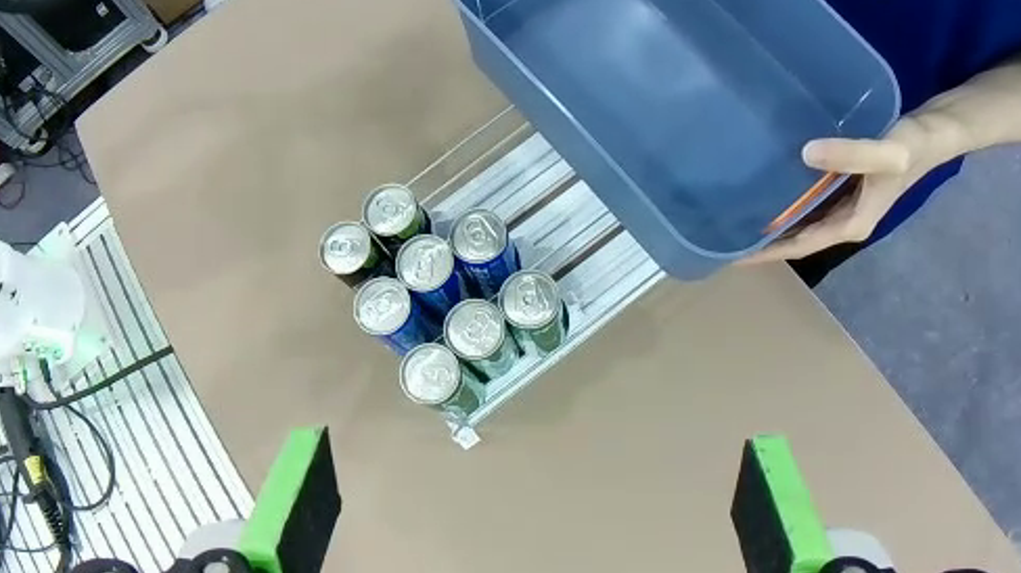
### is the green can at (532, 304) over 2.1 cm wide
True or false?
true

